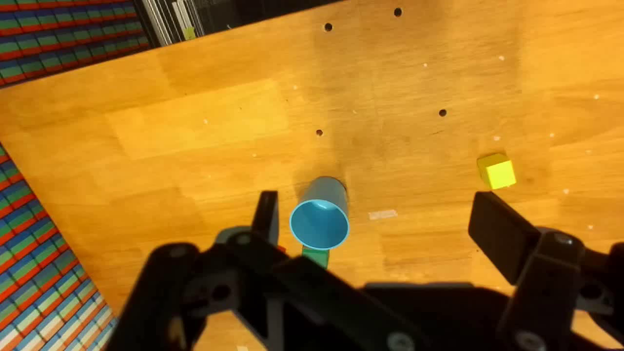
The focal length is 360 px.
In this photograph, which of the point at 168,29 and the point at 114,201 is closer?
the point at 114,201

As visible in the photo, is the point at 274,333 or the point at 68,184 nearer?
the point at 274,333

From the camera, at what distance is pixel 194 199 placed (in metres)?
0.593

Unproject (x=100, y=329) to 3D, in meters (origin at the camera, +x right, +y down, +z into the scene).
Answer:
(-0.468, 0.334, 0.783)

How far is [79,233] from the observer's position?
0.679 metres

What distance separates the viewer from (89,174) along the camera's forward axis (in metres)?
0.604

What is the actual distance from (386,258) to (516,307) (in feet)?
1.677

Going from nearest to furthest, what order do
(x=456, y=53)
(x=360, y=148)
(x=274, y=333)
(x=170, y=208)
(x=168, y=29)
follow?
(x=274, y=333) < (x=456, y=53) < (x=360, y=148) < (x=170, y=208) < (x=168, y=29)

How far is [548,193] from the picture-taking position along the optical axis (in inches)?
18.64

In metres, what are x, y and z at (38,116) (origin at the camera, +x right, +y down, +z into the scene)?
(-0.436, -0.096, 0.567)

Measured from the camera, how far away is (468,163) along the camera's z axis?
0.476m

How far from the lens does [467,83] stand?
0.431 meters

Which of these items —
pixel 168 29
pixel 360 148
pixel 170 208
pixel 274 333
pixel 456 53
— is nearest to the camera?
pixel 274 333

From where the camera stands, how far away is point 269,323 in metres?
0.098

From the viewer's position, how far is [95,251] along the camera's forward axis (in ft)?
2.283

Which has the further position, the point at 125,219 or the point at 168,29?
the point at 168,29

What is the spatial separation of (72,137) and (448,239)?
610 millimetres

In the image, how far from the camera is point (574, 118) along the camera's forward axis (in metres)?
0.427

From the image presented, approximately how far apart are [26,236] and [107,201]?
18.7 cm

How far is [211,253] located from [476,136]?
0.427m

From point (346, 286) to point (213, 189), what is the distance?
51.6cm

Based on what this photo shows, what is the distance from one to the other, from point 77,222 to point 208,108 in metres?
0.376

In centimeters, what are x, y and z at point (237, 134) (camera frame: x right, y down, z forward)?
(-11.1, -6.2, 52.1)
